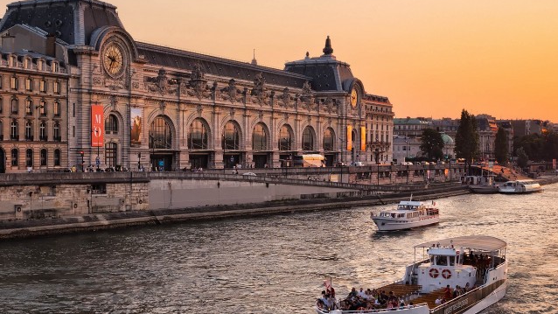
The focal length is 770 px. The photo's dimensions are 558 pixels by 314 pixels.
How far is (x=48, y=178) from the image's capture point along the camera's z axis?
68.0 m

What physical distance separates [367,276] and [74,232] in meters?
29.9

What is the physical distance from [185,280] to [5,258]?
47.4 ft

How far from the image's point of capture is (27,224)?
64.3m

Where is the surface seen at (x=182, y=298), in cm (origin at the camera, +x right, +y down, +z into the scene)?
(-511, 751, 4096)

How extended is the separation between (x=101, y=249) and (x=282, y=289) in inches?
759

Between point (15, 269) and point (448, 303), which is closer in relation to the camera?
point (448, 303)

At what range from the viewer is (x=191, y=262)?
51993mm

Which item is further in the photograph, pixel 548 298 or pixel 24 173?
pixel 24 173

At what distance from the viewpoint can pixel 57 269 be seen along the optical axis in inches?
1910

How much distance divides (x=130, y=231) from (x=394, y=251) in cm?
2404

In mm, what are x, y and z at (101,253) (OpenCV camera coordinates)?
(-12641, 6888, 55634)

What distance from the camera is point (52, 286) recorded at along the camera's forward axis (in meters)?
43.4

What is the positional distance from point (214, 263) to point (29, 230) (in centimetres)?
1970

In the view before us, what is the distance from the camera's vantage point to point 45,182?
67.7 m

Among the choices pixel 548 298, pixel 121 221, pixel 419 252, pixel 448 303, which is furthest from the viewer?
pixel 121 221

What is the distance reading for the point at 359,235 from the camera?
2778 inches

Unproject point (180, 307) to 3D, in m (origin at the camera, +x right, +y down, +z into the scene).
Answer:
(-4.95, 7.59, 38.98)

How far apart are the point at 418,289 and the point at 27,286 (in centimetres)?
2163

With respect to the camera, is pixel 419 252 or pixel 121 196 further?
pixel 121 196

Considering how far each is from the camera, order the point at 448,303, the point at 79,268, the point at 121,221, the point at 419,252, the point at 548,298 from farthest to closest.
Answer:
the point at 121,221
the point at 419,252
the point at 79,268
the point at 548,298
the point at 448,303

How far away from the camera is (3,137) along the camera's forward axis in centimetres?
8106

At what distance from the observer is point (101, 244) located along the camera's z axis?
2372 inches
